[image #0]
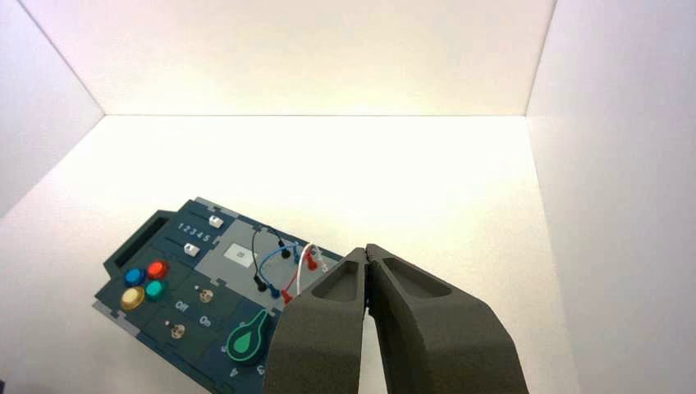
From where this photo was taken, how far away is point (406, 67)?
73.0 cm
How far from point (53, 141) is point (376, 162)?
79.9 cm
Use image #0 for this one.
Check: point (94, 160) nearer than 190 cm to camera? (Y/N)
Y
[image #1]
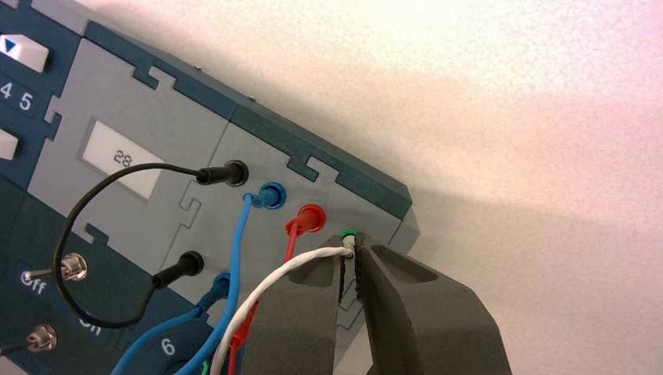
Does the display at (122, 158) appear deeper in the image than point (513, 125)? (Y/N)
N
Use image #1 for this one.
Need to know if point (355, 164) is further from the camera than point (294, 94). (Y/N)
N
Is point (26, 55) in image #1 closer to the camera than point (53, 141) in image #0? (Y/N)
Y
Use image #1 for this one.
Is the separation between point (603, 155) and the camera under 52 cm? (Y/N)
Y
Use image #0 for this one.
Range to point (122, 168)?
82.6 cm
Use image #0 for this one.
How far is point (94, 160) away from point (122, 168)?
10.3 cm
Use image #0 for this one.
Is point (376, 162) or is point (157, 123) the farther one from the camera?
Point (157, 123)
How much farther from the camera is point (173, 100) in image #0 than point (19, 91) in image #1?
70.4 cm
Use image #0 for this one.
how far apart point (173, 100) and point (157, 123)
8.8 cm
